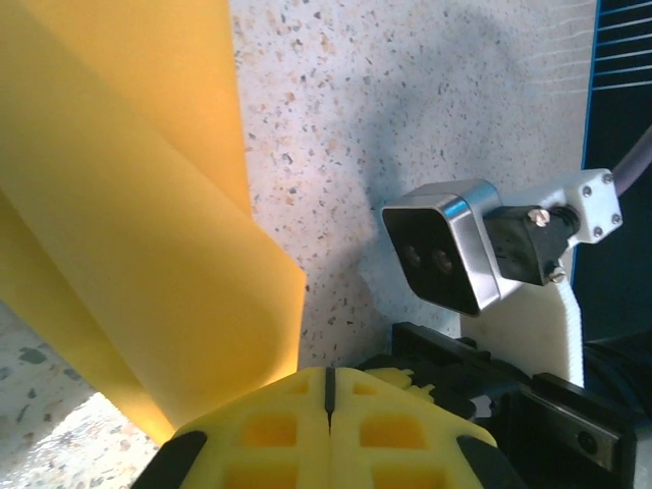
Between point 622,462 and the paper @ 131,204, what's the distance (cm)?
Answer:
14.0 cm
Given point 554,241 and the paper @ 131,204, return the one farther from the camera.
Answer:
Point 554,241
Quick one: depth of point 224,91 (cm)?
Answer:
10.8 cm
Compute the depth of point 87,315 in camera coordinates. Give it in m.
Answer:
0.087 m
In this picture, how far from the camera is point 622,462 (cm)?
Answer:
10.6 cm
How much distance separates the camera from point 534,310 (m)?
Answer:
0.131 m
